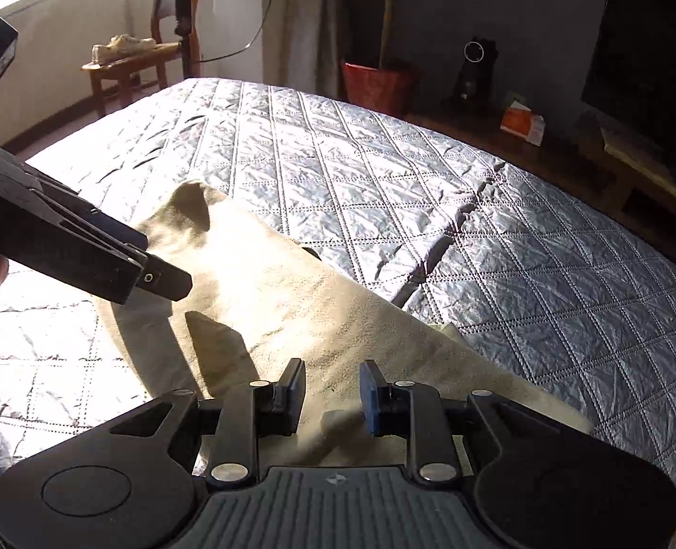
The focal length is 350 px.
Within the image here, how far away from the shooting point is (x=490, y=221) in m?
0.321

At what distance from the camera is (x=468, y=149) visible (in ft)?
1.362

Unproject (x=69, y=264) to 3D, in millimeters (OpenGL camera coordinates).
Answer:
(-100, 5, -103)

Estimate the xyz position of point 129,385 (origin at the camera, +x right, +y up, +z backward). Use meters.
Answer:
(-0.133, -0.070, -0.188)

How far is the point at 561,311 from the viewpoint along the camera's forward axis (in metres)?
0.247

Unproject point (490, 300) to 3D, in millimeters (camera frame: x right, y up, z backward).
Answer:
(116, -19, -251)

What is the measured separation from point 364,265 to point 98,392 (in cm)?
21.3

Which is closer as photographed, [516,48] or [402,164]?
[402,164]

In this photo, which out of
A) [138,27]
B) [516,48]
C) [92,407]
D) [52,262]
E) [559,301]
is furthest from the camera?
[138,27]

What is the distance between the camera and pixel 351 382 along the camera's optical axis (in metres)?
0.159

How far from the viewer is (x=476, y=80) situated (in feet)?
2.977

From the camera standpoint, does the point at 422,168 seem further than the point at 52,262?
Yes

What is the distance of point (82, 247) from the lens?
0.345 ft

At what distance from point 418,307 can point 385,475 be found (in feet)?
0.639

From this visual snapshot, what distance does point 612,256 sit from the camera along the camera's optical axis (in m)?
0.299

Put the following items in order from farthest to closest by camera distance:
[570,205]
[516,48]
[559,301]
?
[516,48], [570,205], [559,301]

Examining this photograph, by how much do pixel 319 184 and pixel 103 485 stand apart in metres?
0.324

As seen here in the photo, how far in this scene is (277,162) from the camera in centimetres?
37.3

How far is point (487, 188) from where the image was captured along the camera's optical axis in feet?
1.166

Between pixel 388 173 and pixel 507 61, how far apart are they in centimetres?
89.3

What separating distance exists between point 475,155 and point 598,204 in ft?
1.736

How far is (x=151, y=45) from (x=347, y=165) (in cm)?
134.7

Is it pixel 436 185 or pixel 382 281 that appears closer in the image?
pixel 382 281
